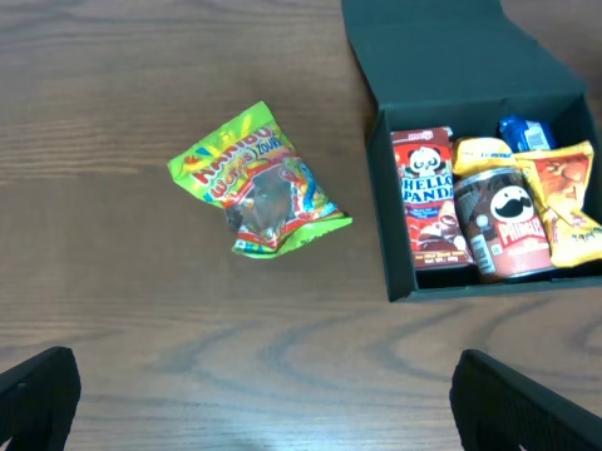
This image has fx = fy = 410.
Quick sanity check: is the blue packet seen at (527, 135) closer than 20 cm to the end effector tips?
No
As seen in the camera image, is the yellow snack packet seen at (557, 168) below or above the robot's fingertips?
Above
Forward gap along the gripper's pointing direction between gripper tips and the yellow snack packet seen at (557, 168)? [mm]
About 288 mm
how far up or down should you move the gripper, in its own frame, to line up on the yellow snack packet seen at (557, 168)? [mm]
44 mm down
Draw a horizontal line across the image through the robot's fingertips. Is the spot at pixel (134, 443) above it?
No
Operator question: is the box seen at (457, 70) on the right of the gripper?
Yes
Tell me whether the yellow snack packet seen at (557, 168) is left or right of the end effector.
Right
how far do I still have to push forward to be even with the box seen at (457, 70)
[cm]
About 38.4 cm
